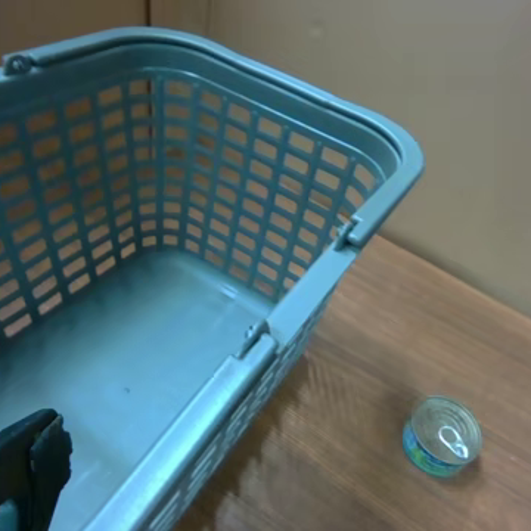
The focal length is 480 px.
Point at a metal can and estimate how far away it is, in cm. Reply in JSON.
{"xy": [441, 429], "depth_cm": 48.9}
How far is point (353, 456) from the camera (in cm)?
48.2
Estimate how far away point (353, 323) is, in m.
0.613
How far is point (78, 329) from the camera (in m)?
0.485
